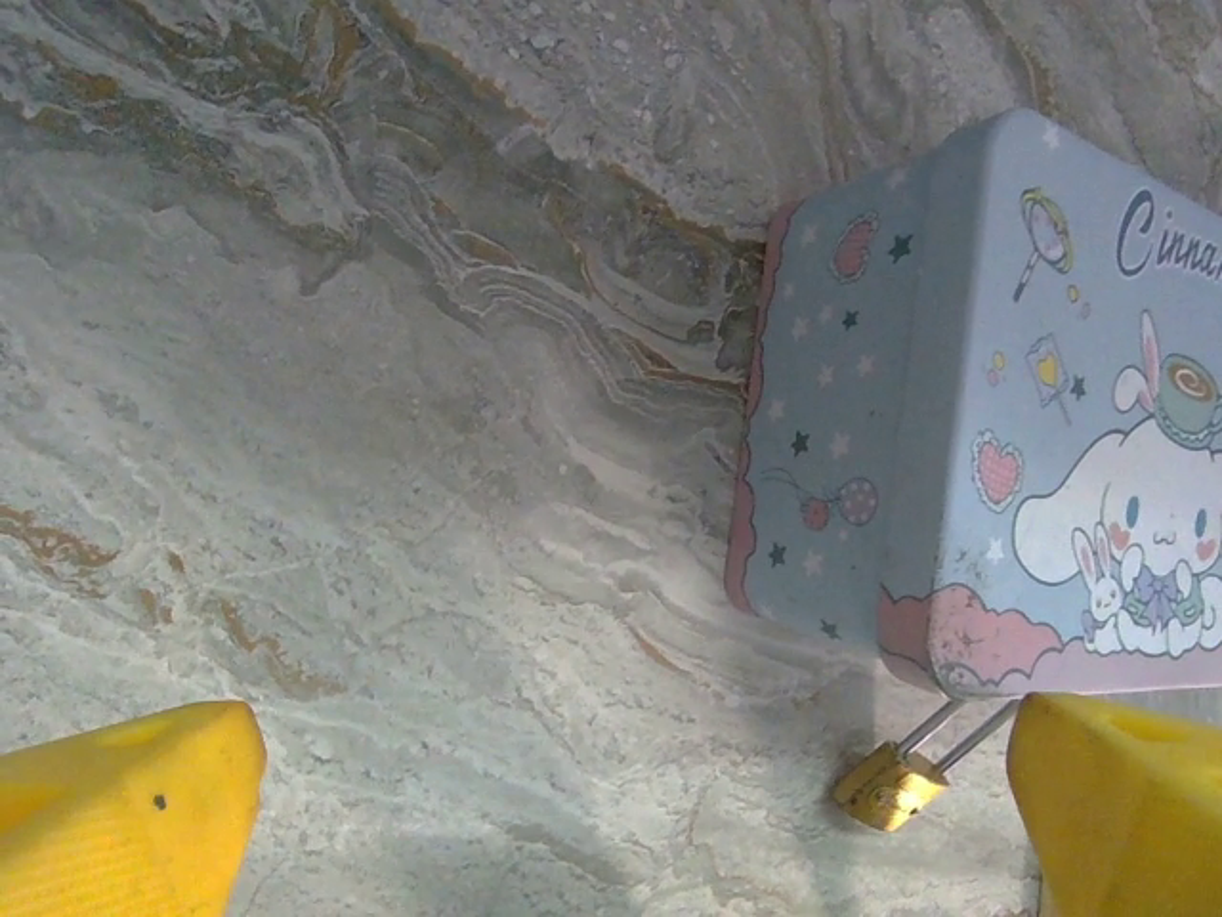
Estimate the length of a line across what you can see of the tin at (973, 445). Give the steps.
Real size: about 12.3 cm
Opposite edges: (973, 125), (973, 696)
Apparent size = 696 - 125 = 571 px
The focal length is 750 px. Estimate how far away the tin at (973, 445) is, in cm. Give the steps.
Distance = focal length * real size / apparent size = 750 * 12.3 / 571 = 16.2 cm
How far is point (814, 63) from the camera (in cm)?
22.8
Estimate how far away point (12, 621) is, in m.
0.140
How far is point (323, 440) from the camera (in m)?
0.165
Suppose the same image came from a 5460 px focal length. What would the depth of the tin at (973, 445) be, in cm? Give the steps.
Distance = focal length * real size / apparent size = 5460 * 12.3 / 571 = 117.6 cm
